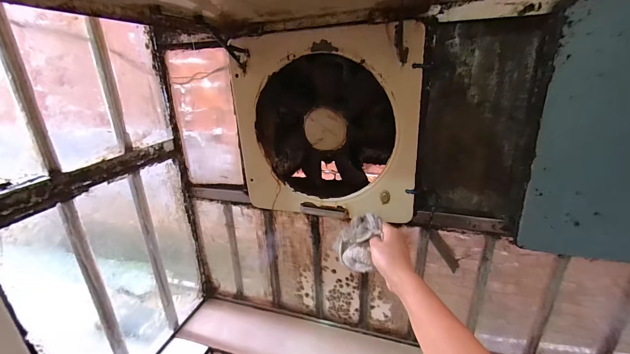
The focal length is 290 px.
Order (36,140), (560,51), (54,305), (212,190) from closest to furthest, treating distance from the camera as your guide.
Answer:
(560,51), (36,140), (54,305), (212,190)

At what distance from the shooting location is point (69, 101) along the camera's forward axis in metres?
0.427

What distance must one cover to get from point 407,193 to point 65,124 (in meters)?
0.534

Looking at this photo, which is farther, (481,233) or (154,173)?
(154,173)

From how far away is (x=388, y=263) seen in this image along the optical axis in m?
0.409

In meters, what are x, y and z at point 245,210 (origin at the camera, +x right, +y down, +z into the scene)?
(-0.153, 0.074, 0.641)

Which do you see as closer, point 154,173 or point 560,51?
point 560,51

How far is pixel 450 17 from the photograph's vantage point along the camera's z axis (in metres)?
0.407

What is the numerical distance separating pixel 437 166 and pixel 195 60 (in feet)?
4.161

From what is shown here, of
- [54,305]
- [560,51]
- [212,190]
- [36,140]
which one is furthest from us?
[212,190]

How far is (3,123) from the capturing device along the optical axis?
36.2cm

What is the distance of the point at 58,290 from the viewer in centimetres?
49.5

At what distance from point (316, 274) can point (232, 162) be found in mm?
306

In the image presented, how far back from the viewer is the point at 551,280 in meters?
0.492

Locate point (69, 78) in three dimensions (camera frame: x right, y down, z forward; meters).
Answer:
(-0.357, -0.144, 0.425)

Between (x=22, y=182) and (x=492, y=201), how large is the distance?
694 millimetres

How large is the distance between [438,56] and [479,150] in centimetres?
16.6

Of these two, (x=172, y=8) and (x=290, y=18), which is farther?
(x=290, y=18)

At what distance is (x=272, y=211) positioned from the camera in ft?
2.021

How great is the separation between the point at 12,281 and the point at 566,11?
81.9 centimetres

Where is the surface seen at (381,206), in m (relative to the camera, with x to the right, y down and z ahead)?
(0.117, 0.051, 0.512)

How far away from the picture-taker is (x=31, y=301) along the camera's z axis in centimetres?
45.6

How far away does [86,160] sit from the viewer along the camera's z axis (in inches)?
17.91
